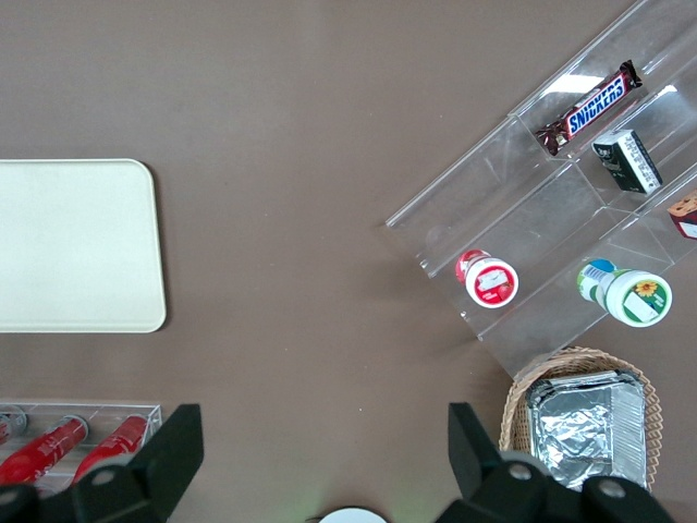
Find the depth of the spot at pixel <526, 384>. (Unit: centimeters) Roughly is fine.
56 cm
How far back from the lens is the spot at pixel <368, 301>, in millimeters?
622 mm
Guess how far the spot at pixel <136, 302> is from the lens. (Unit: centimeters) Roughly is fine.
63 cm
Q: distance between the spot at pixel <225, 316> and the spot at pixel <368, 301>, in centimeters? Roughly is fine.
21 cm
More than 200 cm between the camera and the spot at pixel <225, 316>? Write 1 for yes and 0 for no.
0
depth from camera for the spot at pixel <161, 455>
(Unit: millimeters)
114 mm
